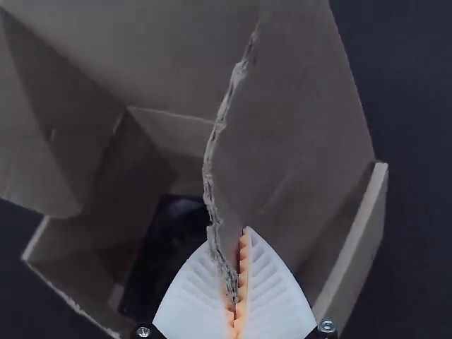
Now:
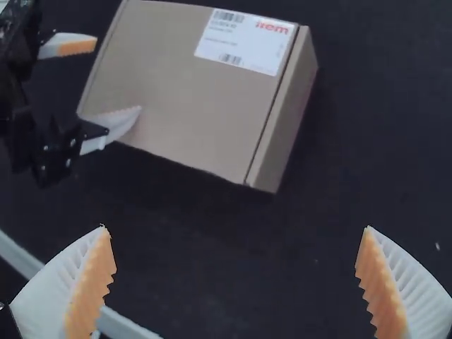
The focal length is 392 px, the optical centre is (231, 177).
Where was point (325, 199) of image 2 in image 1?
out of view
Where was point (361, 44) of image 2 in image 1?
[442, 189]
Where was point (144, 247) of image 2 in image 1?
out of view
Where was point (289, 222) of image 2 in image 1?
out of view
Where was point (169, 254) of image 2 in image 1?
out of view
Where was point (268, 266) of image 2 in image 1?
out of view
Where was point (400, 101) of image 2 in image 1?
out of view
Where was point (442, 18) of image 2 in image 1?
out of view
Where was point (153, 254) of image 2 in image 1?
out of view
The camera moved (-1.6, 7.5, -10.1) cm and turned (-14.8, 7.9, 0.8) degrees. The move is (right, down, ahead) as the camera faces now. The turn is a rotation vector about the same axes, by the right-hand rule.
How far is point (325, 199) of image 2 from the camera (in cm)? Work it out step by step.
Match in image 1: out of view, so can't triangulate
Depth ≈ 33.8 cm
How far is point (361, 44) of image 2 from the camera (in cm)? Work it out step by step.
Match in image 1: (442, 189)
Lens distortion: too large to triangulate
Depth ≈ 34.1 cm
